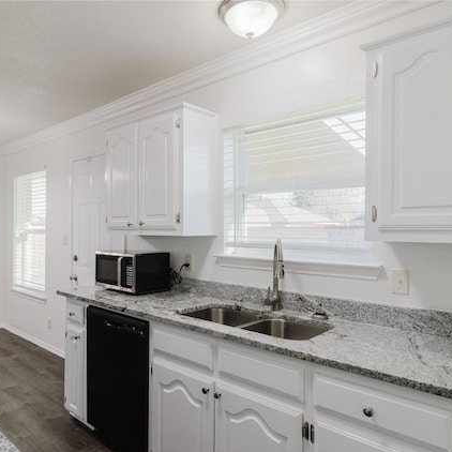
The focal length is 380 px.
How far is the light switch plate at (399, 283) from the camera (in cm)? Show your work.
Opposite edges: (400, 269), (400, 294)
True size: about 12.3 cm
Apparent size = 294 - 269 = 25 px
Distance from the camera = focal length * true size / apparent size = 380 * 12.3 / 25 = 187.0 cm
